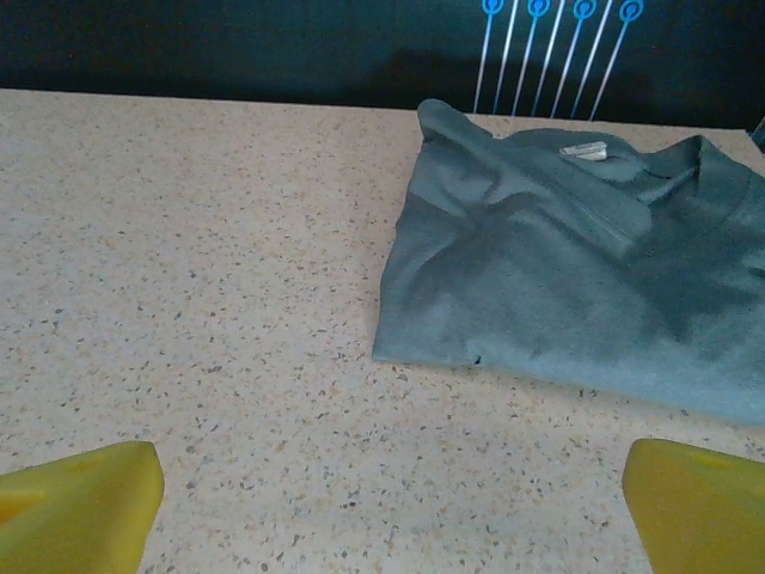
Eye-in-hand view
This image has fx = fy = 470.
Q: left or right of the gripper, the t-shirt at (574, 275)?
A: right
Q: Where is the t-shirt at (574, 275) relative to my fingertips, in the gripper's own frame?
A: 3.7 inches right; 1.0 inches down; 5.8 inches forward
